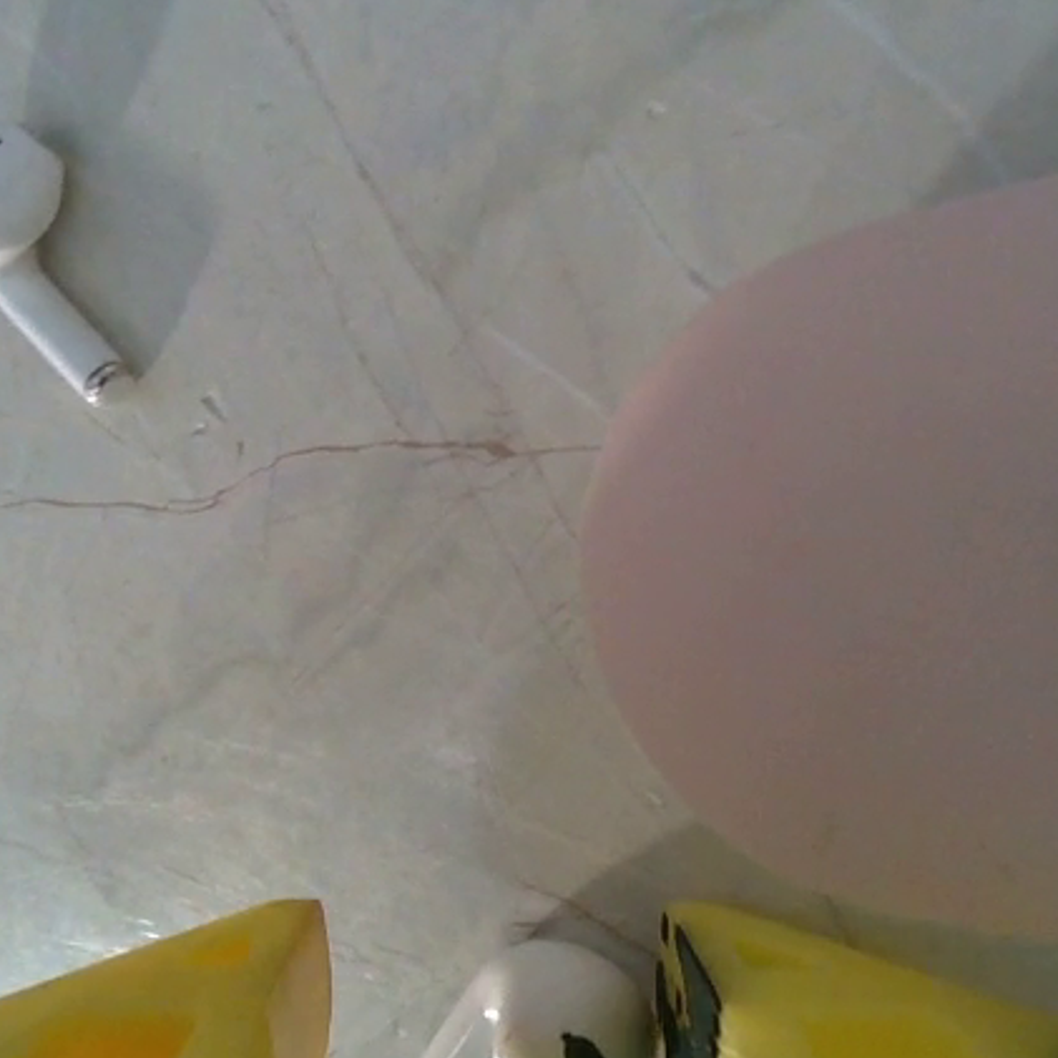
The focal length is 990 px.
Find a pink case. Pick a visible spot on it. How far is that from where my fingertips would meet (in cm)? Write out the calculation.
Where the fingertips would meet: pixel (494, 954), depth: about 9.3 cm
Pink case: pixel (968, 581), depth: about 5.0 cm
Ahead = object depth - fingertip depth = 5.0 - 9.3 = -4.3 cm
Right of the fingertips: about 2.4 cm
Down from the fingertips: about -3.5 cm
Total distance = sqrt(ahead^2 + right^2 + down^2) = sqrt((-4.3)^2 + 2.4^2 + (-3.5)^2) = 6.0 cm
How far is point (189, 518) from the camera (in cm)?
11.2
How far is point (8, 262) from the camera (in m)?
0.108
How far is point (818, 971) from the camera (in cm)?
7.4
